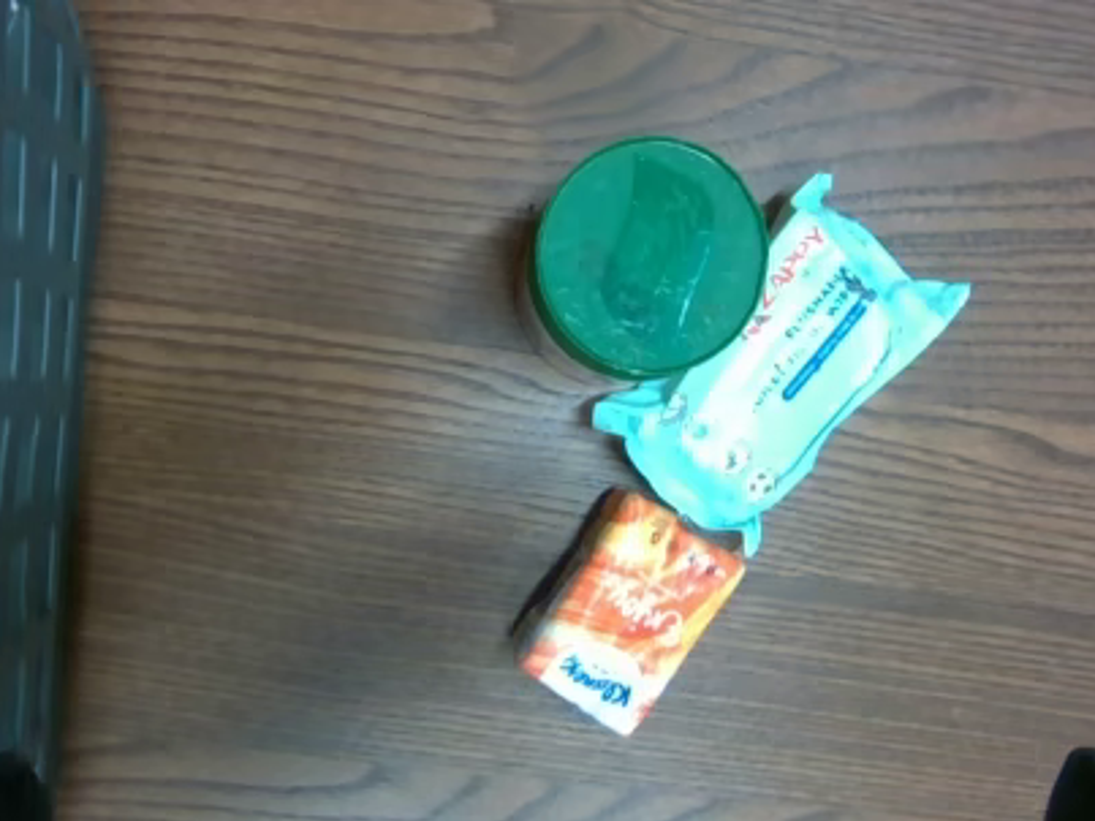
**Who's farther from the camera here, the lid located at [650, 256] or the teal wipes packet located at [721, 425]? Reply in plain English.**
Looking at the lid located at [650, 256] and the teal wipes packet located at [721, 425], the one further back is the teal wipes packet.

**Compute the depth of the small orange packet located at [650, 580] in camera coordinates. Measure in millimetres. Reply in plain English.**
The camera sees the small orange packet located at [650, 580] at a depth of 308 millimetres.

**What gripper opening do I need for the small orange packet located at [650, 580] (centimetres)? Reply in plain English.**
The small orange packet located at [650, 580] measures 5.2 centimetres across.

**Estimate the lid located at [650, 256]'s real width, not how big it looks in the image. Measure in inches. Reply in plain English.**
The real width of the lid located at [650, 256] is roughly 2.5 inches.

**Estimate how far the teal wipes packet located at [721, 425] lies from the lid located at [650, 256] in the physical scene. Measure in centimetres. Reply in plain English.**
The real-world distance between the lid located at [650, 256] and the teal wipes packet located at [721, 425] is approximately 8.4 centimetres.

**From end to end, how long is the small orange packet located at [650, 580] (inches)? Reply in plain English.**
The real-world length of the small orange packet located at [650, 580] comes to approximately 2.9 inches.

